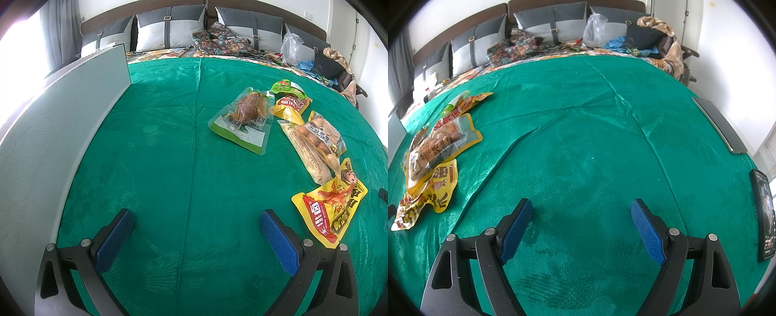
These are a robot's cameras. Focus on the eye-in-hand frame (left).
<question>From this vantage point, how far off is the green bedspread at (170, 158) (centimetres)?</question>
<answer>14.8 cm.</answer>
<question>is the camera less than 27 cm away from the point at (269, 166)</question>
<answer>Yes.</answer>
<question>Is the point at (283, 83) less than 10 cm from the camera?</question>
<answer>No.</answer>
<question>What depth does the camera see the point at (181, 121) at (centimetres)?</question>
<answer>18.3 cm.</answer>
